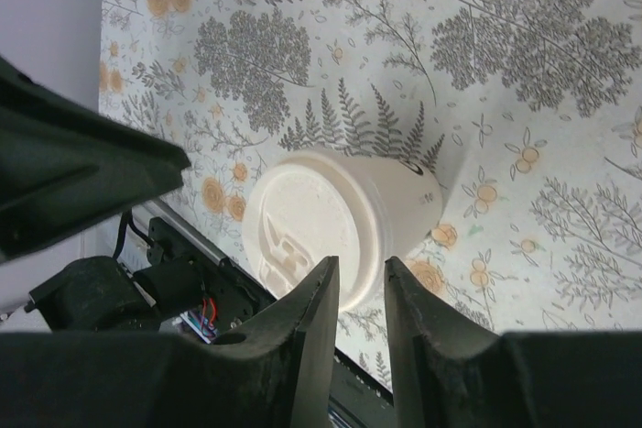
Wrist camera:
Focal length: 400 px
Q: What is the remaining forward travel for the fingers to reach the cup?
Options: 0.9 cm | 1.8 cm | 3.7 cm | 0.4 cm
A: 3.7 cm
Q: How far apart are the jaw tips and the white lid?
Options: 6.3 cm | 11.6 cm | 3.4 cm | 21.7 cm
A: 6.3 cm
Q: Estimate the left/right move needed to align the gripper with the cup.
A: 0.5 cm left
